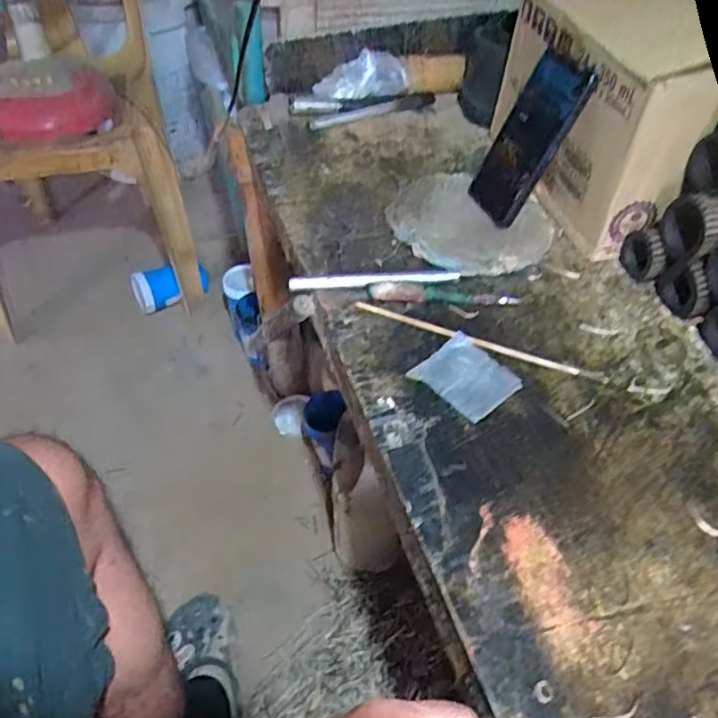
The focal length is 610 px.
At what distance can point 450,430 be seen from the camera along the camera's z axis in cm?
47.3

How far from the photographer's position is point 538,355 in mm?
534

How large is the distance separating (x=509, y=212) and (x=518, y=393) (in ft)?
0.735

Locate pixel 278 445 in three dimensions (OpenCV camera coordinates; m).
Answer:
(-0.143, 0.154, 1.077)

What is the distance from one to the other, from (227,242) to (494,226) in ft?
3.096

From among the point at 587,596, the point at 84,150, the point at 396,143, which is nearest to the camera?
the point at 587,596

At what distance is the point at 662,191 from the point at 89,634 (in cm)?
63.7

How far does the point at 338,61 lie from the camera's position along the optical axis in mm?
824

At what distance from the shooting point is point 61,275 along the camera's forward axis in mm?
1527

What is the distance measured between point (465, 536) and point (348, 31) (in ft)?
2.300

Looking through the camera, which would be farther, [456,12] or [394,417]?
[456,12]

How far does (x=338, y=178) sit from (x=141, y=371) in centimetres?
68.4

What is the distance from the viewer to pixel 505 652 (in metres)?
0.362

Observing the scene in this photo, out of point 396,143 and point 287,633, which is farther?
point 287,633

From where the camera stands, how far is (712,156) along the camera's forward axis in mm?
527

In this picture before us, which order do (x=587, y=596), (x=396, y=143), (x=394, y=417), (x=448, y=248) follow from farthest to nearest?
1. (x=396, y=143)
2. (x=448, y=248)
3. (x=394, y=417)
4. (x=587, y=596)

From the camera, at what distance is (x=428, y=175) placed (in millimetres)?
713

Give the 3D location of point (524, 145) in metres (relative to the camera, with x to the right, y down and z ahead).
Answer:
(0.167, -0.215, 0.615)

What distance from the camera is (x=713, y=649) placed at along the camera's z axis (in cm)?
37.0

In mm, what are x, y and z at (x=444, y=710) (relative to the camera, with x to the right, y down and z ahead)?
(40, 166, 287)

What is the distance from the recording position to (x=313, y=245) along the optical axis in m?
0.625

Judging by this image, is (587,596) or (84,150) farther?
(84,150)

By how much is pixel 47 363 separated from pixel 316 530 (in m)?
0.668
